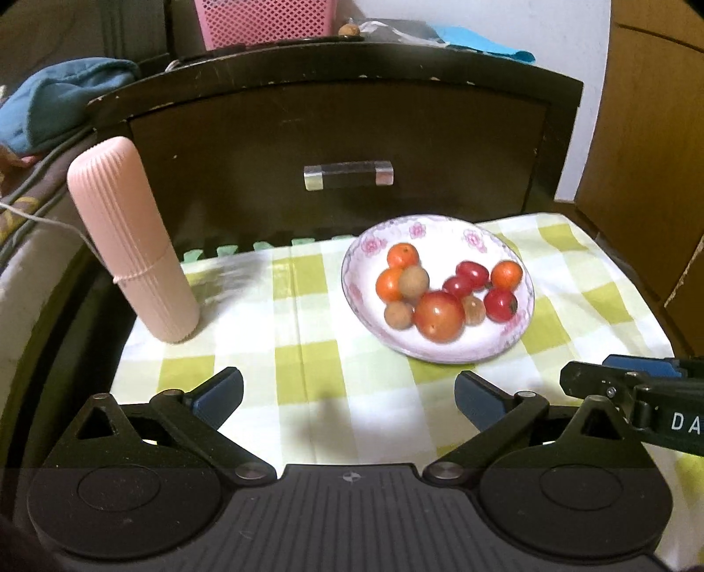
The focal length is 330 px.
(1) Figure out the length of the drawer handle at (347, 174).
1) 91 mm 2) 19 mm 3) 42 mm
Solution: 1) 91 mm
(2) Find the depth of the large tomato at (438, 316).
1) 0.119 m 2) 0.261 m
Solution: 2) 0.261 m
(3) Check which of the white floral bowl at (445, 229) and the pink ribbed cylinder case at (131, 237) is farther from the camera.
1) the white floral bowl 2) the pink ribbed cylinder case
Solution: 1) the white floral bowl
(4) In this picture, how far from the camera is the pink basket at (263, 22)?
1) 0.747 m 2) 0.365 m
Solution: 2) 0.365 m
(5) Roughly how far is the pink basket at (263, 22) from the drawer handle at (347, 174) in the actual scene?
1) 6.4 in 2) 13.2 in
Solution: 2) 13.2 in
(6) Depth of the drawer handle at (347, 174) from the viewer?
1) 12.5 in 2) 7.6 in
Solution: 1) 12.5 in
